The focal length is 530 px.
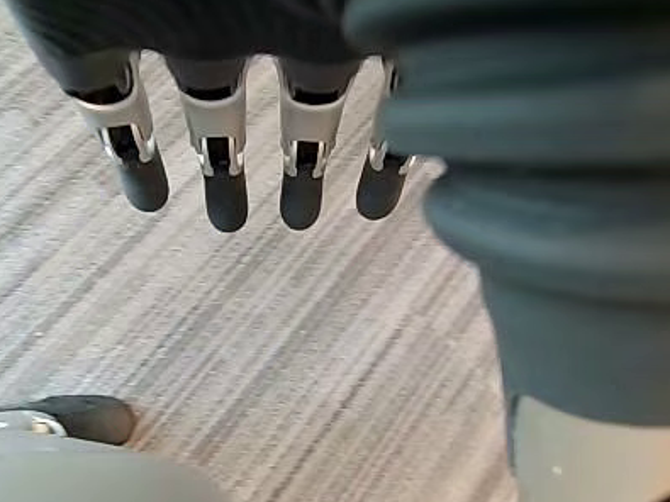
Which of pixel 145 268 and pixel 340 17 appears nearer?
pixel 340 17

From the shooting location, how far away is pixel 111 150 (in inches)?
6.30

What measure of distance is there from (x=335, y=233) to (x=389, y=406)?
0.741 feet

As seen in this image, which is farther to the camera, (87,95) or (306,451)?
(306,451)

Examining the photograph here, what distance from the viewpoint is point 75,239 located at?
1.954 feet

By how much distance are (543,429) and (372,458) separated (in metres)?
0.535

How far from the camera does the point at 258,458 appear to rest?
568 mm

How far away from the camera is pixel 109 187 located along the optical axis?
0.625m

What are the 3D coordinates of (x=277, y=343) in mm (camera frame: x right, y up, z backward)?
(-67, -107, -605)

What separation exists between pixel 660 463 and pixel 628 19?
0.313 feet

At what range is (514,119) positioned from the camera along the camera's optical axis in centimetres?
9.8

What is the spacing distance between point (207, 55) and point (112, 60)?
0.070 ft

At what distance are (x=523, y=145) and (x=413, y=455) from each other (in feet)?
2.030

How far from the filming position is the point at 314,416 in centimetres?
60.3

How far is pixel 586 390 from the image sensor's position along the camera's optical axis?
0.119m

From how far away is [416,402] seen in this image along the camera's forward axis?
0.663m

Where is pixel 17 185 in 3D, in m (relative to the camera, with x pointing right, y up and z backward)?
(-0.353, 0.072, -0.590)

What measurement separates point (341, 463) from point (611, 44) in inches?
23.26

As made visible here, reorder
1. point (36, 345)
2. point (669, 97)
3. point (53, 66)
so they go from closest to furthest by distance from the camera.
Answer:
1. point (669, 97)
2. point (53, 66)
3. point (36, 345)

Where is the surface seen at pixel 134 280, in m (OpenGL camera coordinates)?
(-0.230, -0.034, -0.599)

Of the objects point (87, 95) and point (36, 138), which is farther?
point (36, 138)

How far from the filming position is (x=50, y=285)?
1.884ft

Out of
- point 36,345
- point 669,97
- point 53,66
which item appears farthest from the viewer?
point 36,345
